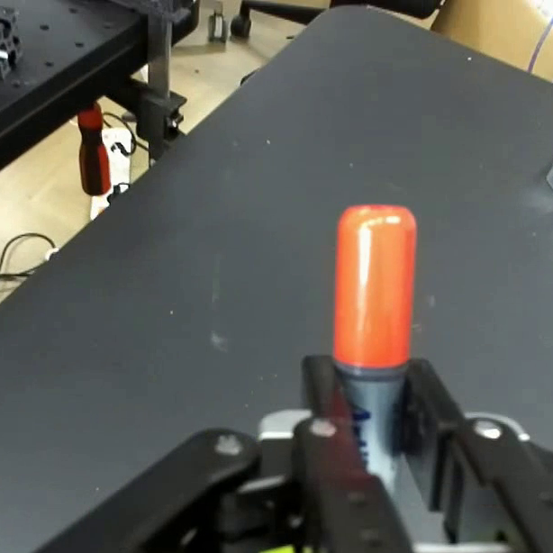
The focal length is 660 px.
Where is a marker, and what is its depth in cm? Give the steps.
Position in the image: (378, 226)
Edge pixels: (334, 345), (408, 349)
Span in pixels = sqrt((408 - 334)^2 + (349 - 345)^2) = 74 px
Actual span: about 1.8 cm
Depth = focal length * actual span / span in pixels = 660 * 1.8 / 74 = 16.1 cm
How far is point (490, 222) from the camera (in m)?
0.49
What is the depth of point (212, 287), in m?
0.42
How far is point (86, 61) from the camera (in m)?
0.44
